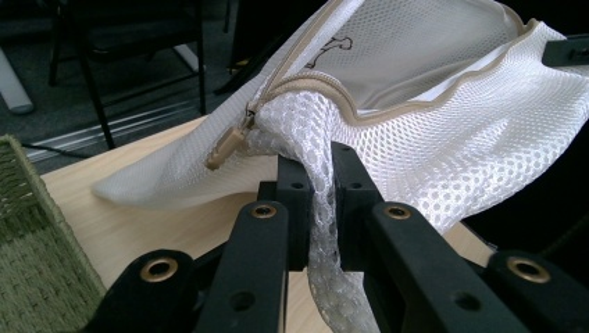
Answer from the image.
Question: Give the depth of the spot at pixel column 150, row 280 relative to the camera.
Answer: approx. 57 millimetres

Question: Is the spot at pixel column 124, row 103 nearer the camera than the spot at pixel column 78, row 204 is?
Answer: no

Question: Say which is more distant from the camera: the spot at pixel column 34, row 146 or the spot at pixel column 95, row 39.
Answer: the spot at pixel column 34, row 146

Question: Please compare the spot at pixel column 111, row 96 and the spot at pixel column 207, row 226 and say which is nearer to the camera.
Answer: the spot at pixel column 207, row 226

